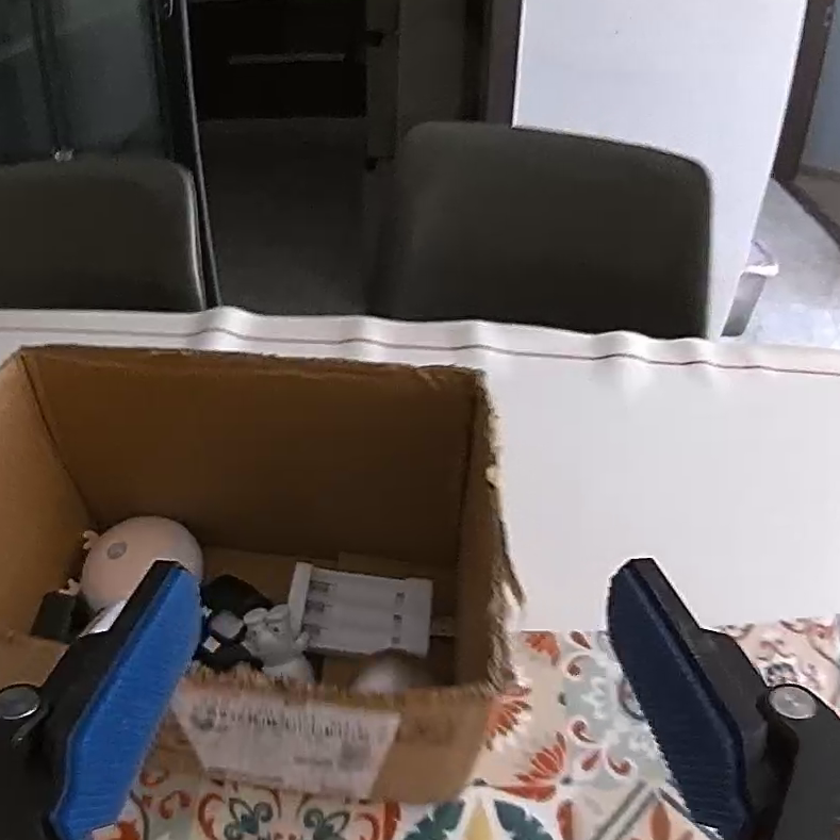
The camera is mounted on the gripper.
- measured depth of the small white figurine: 309 mm
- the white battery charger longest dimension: 76 mm
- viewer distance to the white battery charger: 331 mm
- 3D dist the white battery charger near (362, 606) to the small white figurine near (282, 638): 46 mm
